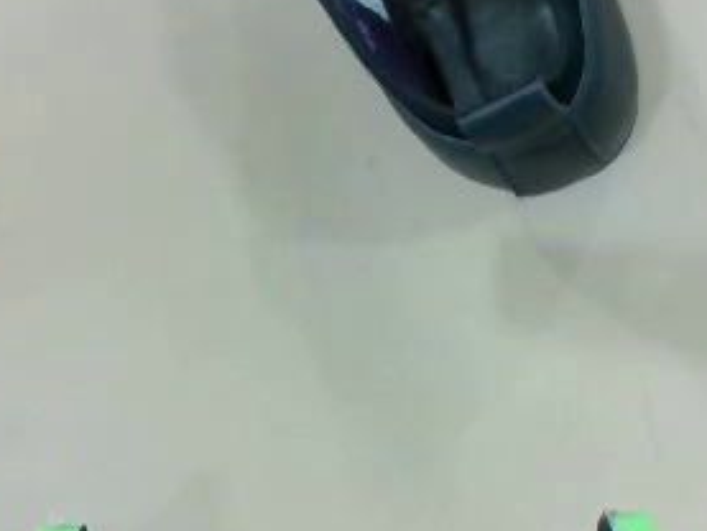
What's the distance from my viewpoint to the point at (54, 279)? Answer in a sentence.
The depth is 39.6 centimetres.
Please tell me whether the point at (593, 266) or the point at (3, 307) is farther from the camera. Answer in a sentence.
It would be the point at (3, 307).
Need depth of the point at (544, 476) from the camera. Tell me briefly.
33.0 centimetres.
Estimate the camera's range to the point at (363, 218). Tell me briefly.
34.3 centimetres, roughly.
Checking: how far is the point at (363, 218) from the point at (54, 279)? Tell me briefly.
Somewhere around 14.8 centimetres.
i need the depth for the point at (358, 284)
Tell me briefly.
Roughly 34.7 centimetres.
